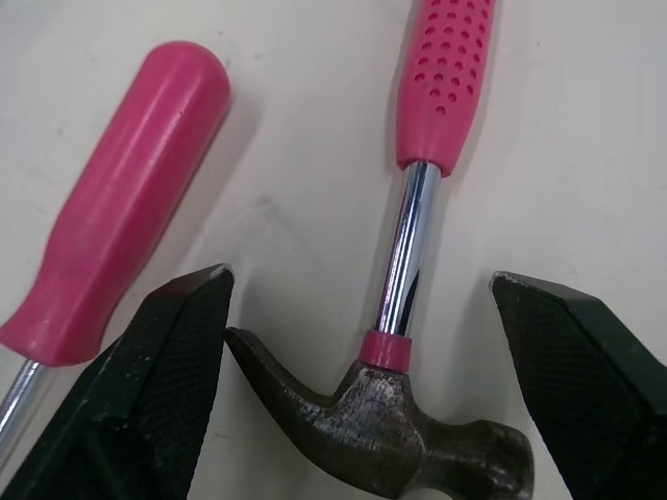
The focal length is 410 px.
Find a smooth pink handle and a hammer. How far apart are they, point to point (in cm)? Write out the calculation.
Smooth pink handle: pixel (115, 216), depth: about 9.6 cm
Hammer: pixel (367, 432), depth: about 8.8 cm
Gap across the image: about 7.6 cm
Depth gap = 9.6 - 8.8 = 0.8 cm
Straight-line distance = sqrt(gap across the image^2 + depth gap^2) = sqrt(7.6^2 + 0.8^2) = 7.6 cm
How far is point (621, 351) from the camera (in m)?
0.062
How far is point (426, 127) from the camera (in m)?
0.106
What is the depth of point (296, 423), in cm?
8.9
